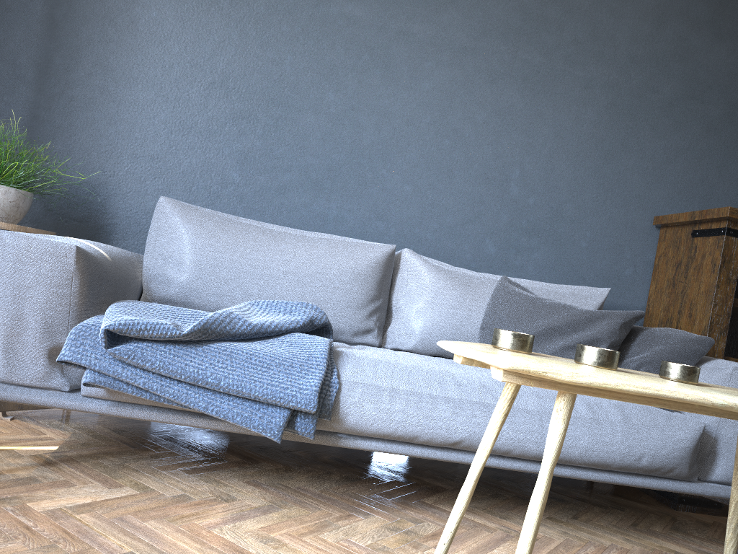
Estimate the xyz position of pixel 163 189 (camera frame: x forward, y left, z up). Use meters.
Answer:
(2.46, 0.79, 0.38)

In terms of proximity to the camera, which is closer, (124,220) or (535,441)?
(535,441)

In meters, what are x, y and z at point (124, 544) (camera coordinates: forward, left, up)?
(1.31, 0.50, -0.53)

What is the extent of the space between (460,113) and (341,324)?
109cm

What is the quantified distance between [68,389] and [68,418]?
0.68 m

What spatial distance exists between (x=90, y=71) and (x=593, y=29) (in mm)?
2084

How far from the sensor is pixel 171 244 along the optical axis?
6.97 ft

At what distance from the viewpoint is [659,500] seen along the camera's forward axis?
254cm

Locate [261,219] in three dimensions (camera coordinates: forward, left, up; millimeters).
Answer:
(2530, 427, 267)

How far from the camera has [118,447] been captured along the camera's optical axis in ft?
6.37

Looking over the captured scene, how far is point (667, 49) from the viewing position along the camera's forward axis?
286 cm

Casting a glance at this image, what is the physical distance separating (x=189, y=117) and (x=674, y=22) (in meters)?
2.16

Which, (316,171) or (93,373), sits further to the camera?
(316,171)

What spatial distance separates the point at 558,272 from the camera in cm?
278

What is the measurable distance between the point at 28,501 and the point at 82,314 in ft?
1.48

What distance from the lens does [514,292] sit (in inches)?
87.9

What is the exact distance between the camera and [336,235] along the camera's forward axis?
2.59 m

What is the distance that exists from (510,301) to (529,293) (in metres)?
0.08

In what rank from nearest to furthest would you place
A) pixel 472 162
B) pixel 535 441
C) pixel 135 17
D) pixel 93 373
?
pixel 93 373 < pixel 535 441 < pixel 135 17 < pixel 472 162

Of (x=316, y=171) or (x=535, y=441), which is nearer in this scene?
(x=535, y=441)

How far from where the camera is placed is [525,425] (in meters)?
1.74

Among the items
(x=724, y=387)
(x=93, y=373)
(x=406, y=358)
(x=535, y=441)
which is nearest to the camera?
(x=724, y=387)

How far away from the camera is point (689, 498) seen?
2447 millimetres
